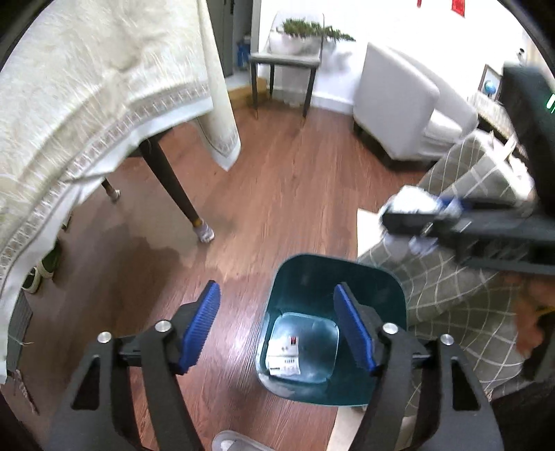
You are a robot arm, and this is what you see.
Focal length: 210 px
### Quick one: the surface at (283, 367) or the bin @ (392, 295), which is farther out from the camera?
the surface at (283, 367)

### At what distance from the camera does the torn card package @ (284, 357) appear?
47 centimeters

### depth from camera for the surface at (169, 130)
114 centimeters

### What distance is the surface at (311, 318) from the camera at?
54 centimeters

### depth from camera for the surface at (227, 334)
50 centimeters

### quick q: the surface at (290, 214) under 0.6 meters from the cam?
no

